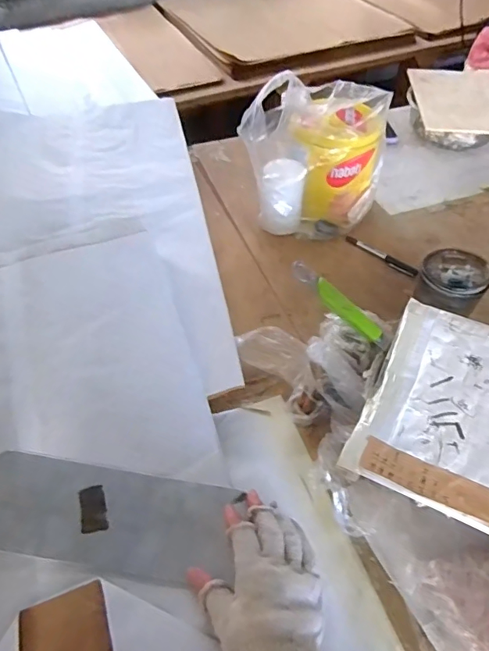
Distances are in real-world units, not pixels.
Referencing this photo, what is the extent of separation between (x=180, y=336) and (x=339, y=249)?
0.33 m

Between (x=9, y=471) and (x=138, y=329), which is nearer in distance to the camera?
(x=9, y=471)

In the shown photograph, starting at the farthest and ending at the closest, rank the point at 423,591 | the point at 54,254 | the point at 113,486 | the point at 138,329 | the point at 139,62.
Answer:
the point at 139,62 > the point at 54,254 > the point at 138,329 > the point at 113,486 > the point at 423,591

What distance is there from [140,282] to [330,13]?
5.336 feet

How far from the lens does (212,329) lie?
608 mm

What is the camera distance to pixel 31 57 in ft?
4.83

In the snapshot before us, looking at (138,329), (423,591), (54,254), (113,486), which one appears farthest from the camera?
(54,254)

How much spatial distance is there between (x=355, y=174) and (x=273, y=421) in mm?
427

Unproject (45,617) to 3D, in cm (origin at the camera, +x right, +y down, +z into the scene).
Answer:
(-18.2, 26.8, 43.1)

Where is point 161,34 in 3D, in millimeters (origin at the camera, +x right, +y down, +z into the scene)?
(-268, -936, 1548)

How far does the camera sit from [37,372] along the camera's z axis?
0.55 meters

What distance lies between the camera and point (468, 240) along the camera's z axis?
0.79 metres

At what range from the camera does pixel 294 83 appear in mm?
710

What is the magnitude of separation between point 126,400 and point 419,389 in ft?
1.07

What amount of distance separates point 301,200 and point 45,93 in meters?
0.91

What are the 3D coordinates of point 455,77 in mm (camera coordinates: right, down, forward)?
(450, -528, 1018)

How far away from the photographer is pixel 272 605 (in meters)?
0.40

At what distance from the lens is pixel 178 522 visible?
487 millimetres

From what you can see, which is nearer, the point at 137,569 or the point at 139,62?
the point at 137,569

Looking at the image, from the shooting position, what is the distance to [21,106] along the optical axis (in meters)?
1.22

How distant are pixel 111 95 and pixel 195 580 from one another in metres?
1.27

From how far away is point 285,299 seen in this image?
2.340 ft
